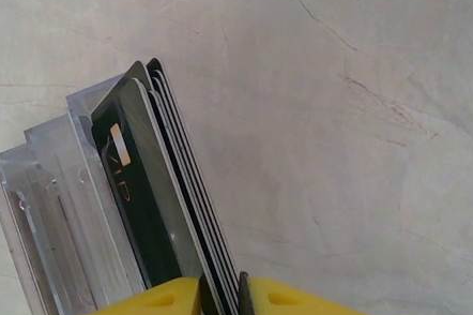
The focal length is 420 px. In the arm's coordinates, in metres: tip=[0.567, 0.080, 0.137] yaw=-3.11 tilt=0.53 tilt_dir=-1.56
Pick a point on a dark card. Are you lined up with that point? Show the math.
Dark card: pixel (130, 177)
Where the gripper would land: (222, 299)
Gap right in the image ≈ -0.022 m
Gap up in the image ≈ 0.027 m
Image right, in the arm's axes = (cos(yaw), sin(yaw)) = (cos(-3.11), sin(-3.11)) = (-1.000, -0.032)
Image up, in the arm's axes = (-sin(yaw), cos(yaw)) = (0.032, -1.000)
Move = gap right × image right + gap up × image up = -0.022 × (-1.000, -0.032) + 0.027 × (0.032, -1.000) = (0.023, -0.026) m
New position = tip + move = (0.567, 0.080) + (0.023, -0.026) = (0.590, 0.054) m
Length of the move = √(0.023² + (-0.026)²) = 0.035 m
Lined up (within 0.02 m)? 0.035 ≥ 0.02, so no
